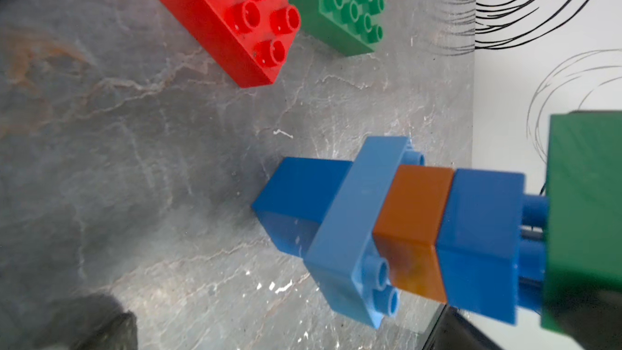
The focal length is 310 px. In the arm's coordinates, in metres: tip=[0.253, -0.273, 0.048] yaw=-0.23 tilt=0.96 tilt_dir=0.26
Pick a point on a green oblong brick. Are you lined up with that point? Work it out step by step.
Green oblong brick: at (602, 214)
Spot straight below the gripper: (202, 284)
Offset right in the picture: about 0.043 m
Offset up in the picture: about 0.036 m
Picture right, in the arm's axes = (cos(yaw), sin(yaw)) = (cos(-0.23), sin(-0.23)) = (0.974, -0.228)
Picture up, in the arm's axes = (-sin(yaw), cos(yaw)) = (0.228, 0.974)
Move = offset right * picture right + offset up * picture up = 0.043 * (0.974, -0.228) + 0.036 * (0.228, 0.974) = (0.050, 0.025) m
Target = tip + move = (0.253, -0.273) + (0.050, 0.025) = (0.303, -0.248) m
Length of the move = sqrt(0.050^2 + 0.025^2) = 0.056 m
Lined up (within 0.02 m)? 0.056 >= 0.02, so no
